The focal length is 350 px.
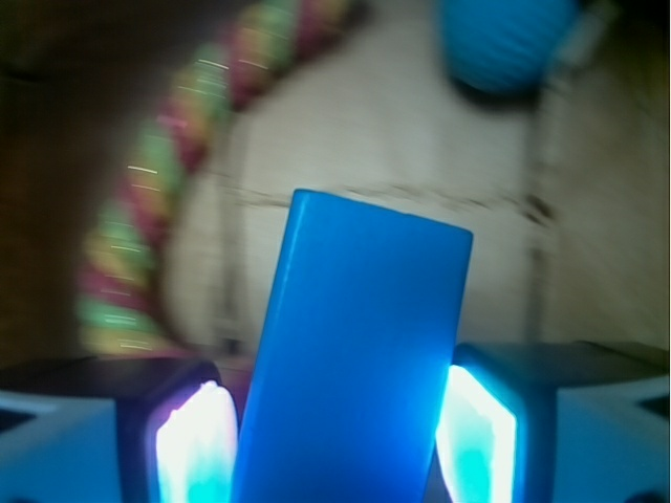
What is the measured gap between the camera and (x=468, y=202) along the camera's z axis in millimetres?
146

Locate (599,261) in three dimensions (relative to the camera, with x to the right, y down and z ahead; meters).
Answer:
(0.126, 0.003, 0.147)

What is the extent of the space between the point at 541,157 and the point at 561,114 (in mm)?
23

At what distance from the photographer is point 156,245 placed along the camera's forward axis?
15.1cm

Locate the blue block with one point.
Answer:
[356,356]

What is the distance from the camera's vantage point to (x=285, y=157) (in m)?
0.15

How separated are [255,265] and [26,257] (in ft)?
0.35

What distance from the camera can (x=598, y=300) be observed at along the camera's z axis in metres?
0.15

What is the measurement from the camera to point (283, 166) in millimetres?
151

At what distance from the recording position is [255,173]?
15.1cm

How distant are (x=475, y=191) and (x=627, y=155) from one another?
0.256ft

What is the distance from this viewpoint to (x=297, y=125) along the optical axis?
15.1 cm

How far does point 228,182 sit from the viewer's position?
5.94 inches

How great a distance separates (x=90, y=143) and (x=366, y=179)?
0.12 metres

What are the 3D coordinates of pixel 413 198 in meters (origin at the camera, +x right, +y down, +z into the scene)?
(0.041, -0.025, 0.150)
